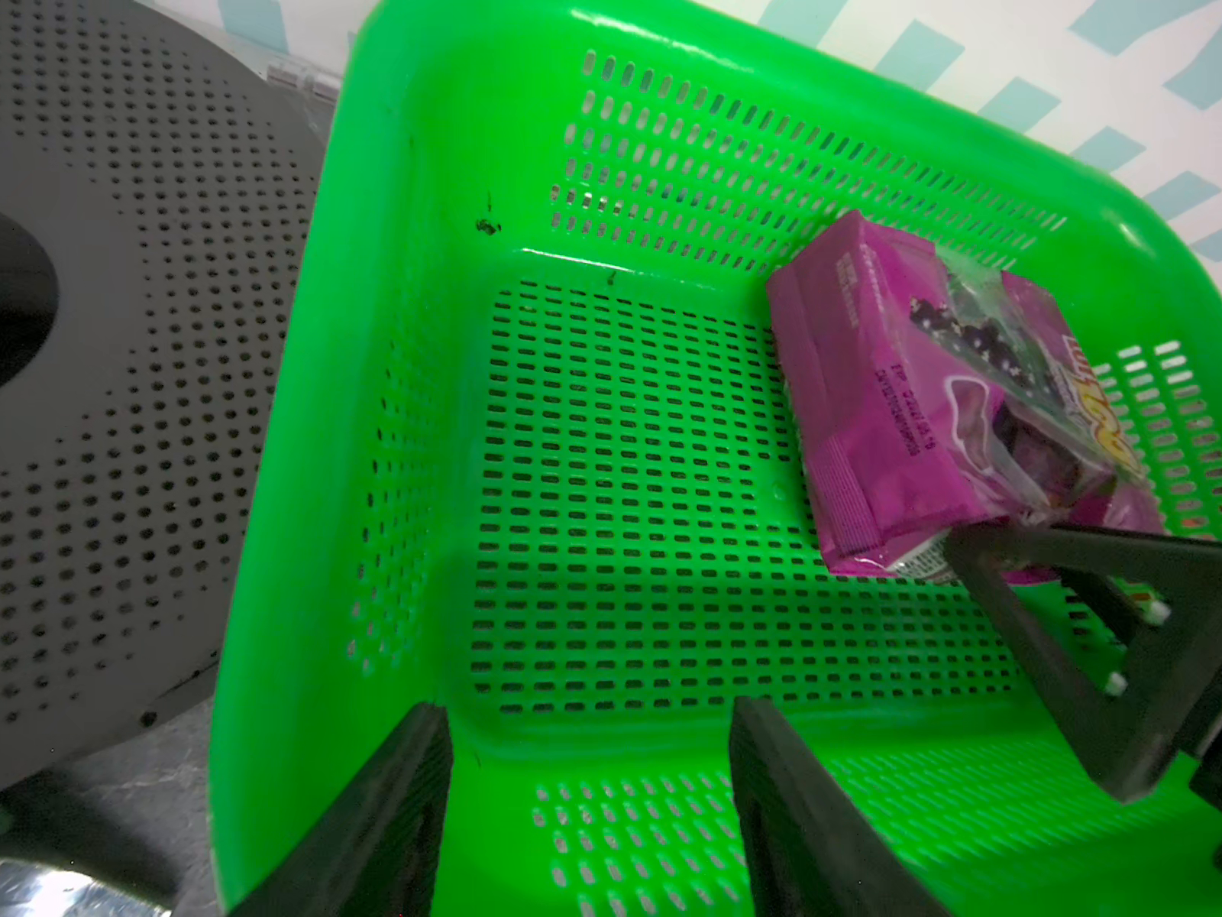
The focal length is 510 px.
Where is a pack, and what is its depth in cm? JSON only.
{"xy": [937, 412], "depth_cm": 19.7}
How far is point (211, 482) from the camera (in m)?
0.122
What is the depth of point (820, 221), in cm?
23.7
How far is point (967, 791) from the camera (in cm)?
18.8
